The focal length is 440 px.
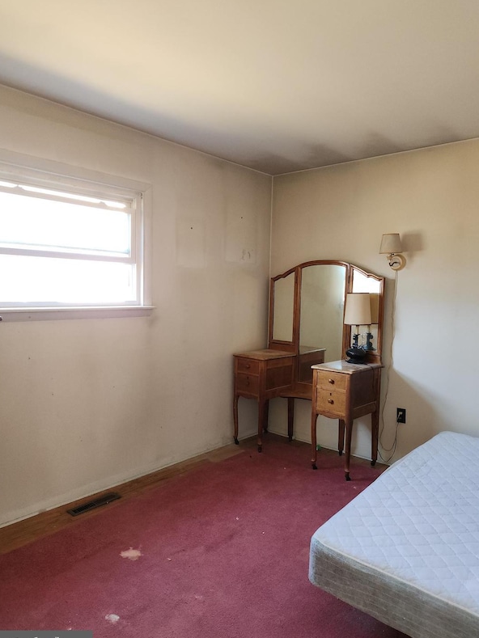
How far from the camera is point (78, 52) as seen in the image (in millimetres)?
2033

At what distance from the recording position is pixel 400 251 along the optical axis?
329 centimetres

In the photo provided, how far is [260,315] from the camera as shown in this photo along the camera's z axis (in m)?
4.17

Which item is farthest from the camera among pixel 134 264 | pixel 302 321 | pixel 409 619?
pixel 302 321

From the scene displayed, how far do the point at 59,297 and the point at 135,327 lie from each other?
1.82 ft

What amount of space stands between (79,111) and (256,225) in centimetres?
179

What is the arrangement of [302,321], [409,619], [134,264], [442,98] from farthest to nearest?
1. [302,321]
2. [134,264]
3. [442,98]
4. [409,619]

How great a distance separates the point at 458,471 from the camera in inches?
92.3

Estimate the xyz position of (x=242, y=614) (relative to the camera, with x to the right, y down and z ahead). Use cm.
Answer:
(1, 123, 183)

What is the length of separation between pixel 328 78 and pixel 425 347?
6.61 feet

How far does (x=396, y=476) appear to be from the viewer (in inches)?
90.1

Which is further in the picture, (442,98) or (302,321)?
(302,321)

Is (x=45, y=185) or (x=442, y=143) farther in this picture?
(x=442, y=143)

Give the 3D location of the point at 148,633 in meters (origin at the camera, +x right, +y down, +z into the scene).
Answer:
(-0.35, 1.23, 1.71)

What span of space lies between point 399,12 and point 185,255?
2121 mm

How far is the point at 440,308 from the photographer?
3225 mm

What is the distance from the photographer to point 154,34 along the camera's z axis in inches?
73.7

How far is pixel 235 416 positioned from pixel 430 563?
2.34 meters

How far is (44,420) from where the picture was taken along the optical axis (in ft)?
8.70

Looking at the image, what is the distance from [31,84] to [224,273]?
191 cm

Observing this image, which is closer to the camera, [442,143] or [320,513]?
[320,513]

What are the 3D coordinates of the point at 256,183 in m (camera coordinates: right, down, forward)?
(0.16, -1.23, 4.02)

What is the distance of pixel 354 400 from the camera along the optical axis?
3181mm
